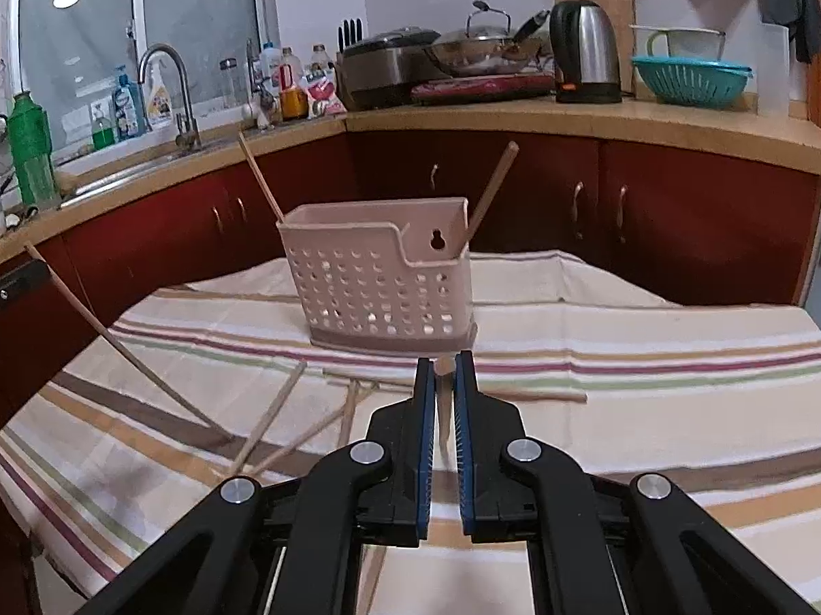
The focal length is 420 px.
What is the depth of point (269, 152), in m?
0.936
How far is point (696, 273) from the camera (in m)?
0.600
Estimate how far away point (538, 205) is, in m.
0.771
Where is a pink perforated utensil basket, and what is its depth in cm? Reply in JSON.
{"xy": [385, 286], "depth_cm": 38.6}
